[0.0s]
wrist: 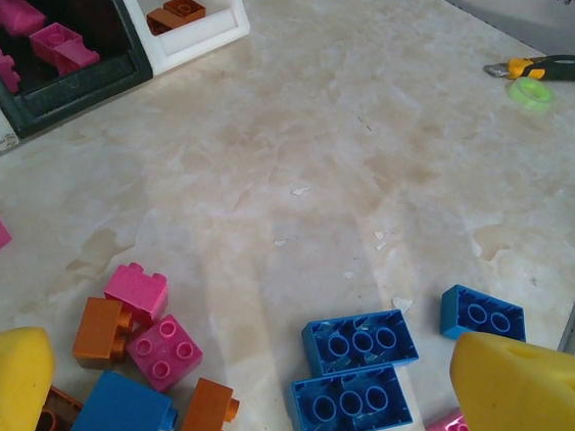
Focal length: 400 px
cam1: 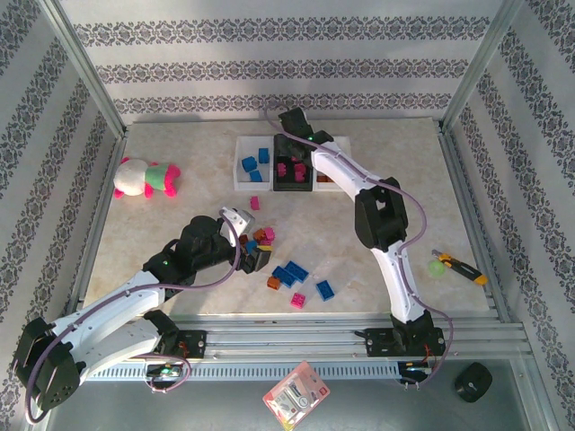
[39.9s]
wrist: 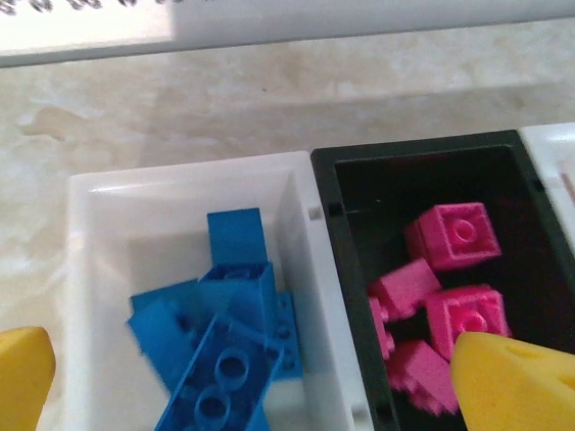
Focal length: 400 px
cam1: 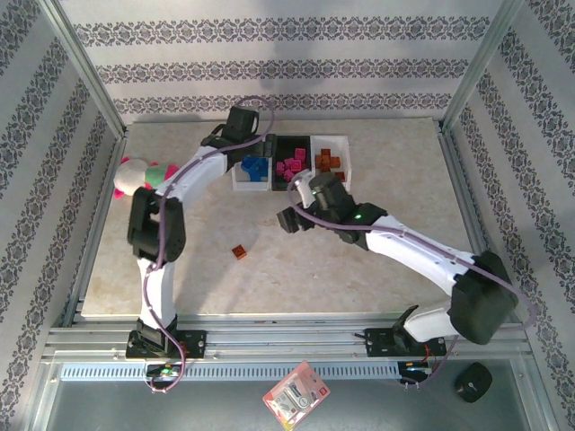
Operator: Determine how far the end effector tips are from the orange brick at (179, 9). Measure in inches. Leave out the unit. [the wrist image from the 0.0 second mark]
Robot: 15.7
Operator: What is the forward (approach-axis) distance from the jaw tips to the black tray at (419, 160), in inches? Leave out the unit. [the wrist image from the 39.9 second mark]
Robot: 5.3
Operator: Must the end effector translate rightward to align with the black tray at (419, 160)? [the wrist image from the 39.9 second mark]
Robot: Yep.
